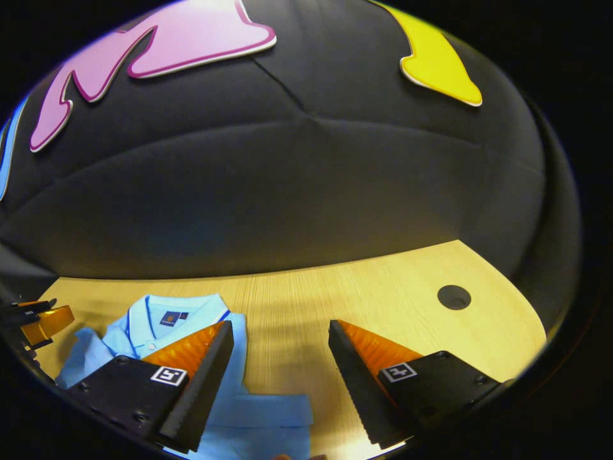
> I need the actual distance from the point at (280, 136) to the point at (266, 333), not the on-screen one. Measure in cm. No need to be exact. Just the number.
24
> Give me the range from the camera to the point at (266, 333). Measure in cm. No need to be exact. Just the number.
21
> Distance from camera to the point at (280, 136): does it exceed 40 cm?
No
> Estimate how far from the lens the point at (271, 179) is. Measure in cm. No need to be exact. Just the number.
20
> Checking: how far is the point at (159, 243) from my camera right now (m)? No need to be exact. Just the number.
0.22
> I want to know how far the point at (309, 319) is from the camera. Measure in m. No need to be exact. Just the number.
0.23
